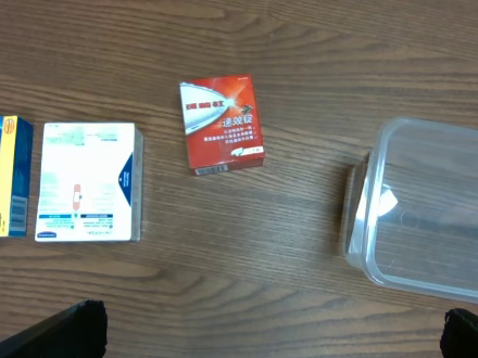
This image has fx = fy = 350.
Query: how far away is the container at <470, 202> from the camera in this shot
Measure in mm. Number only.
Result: 375
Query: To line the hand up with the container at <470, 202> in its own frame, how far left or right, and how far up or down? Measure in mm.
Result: 212 right, 98 down
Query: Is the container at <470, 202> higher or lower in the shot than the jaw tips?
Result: higher
